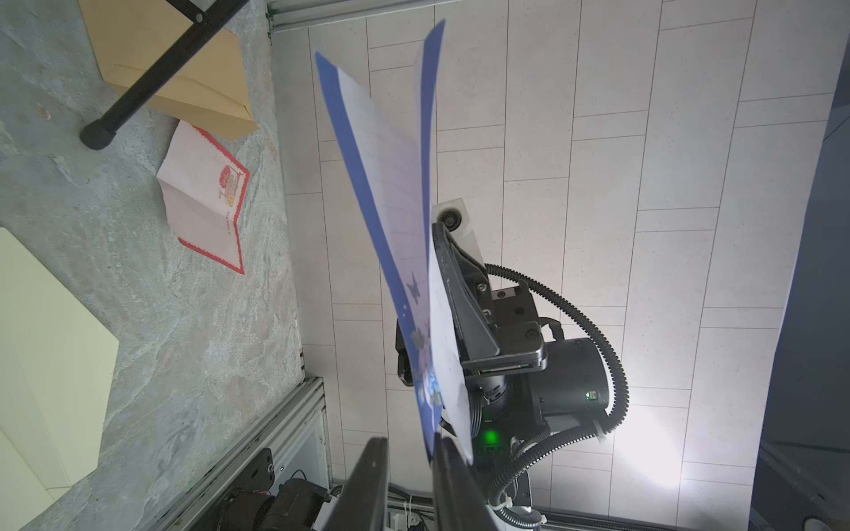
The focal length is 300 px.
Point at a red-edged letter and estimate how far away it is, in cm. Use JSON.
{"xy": [207, 197], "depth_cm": 40.6}
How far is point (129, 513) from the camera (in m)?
0.31
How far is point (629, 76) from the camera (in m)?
0.50
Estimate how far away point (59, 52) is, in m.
0.26
